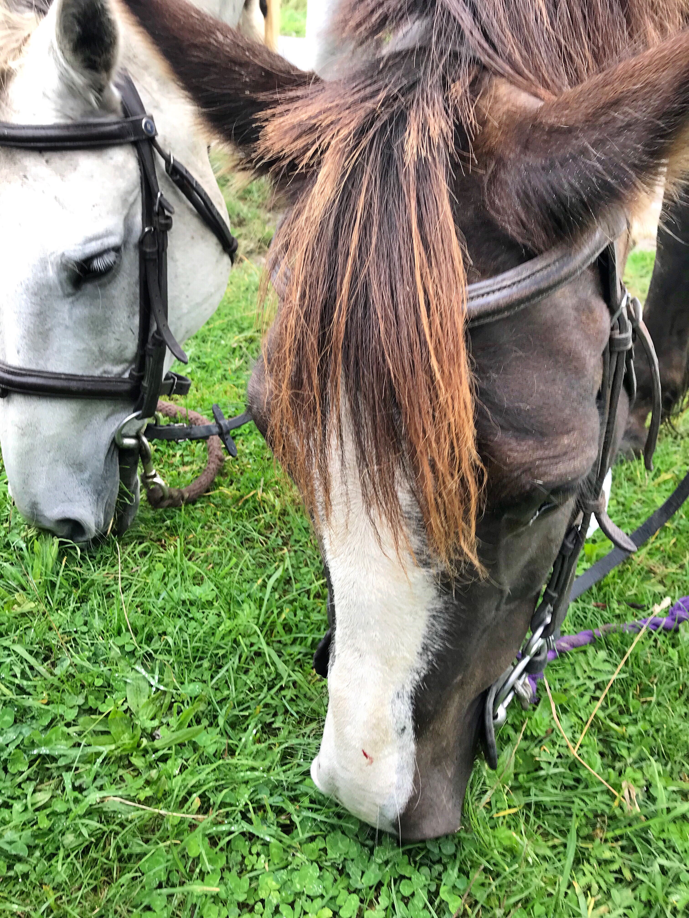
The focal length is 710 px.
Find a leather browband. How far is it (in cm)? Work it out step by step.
Pixel: (536, 275)
Opposite edges: (467, 316), (625, 226)
Size in the image = sqrt((625 - 467)^2 + (316 - 226)^2) = 182 px
Real size ≈ 12.4 cm
Distance from the camera = focal length * real size / size in the image = 710 * 12.4 / 182 = 48.4 cm
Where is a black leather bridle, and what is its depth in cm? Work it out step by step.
Pixel: (589, 498)
Opposite edges: (492, 765), (612, 218)
Size in the image = sqrt((612 - 492)^2 + (765 - 218)^2) = 560 px
Real size ≈ 47.2 cm
Distance from the camera = focal length * real size / size in the image = 710 * 47.2 / 560 = 59.8 cm
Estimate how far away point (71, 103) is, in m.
0.799
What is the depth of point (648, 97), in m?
0.429
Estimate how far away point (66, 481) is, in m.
0.907
